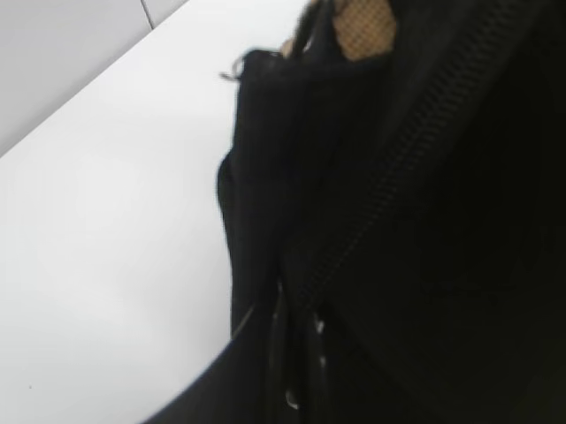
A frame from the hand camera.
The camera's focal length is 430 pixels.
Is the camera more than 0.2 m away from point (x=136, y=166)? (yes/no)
yes
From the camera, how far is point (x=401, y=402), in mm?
about 68 mm
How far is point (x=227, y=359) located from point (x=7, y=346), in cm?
about 26.0 cm
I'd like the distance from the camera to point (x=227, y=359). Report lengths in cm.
about 8.0 cm
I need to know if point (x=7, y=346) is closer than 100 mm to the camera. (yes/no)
no
